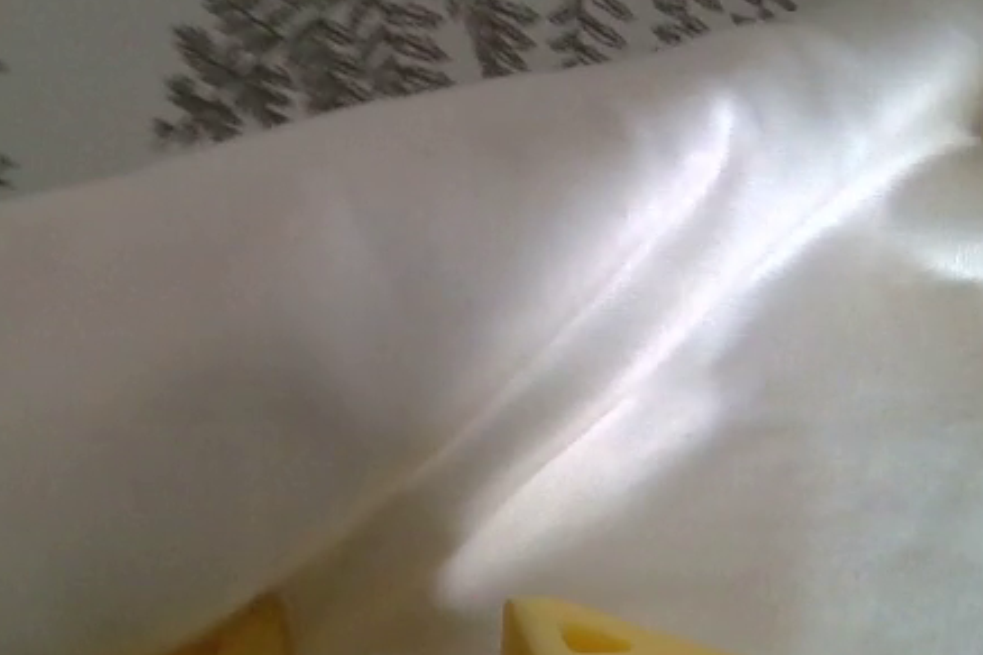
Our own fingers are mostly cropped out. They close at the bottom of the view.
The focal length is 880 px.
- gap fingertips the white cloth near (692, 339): 6 cm
